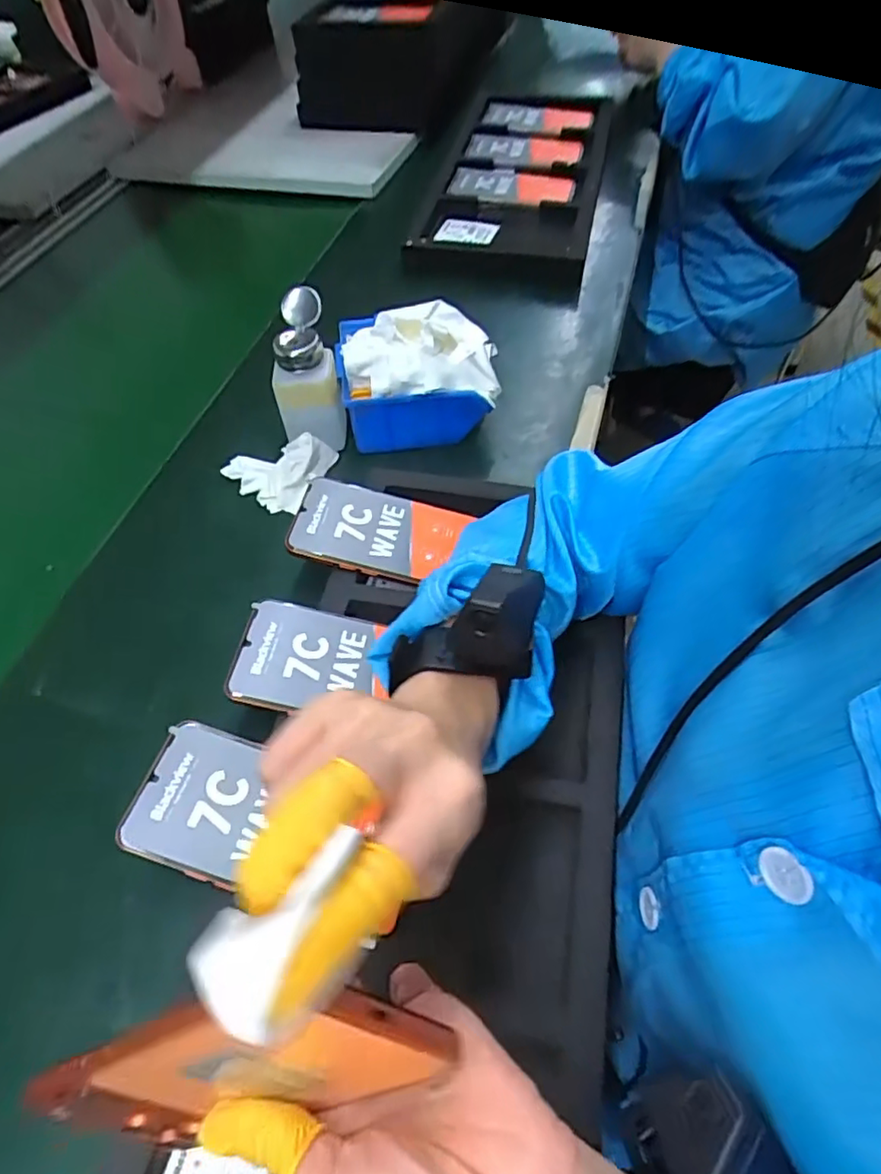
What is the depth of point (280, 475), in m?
0.545
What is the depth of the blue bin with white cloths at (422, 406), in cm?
56.9
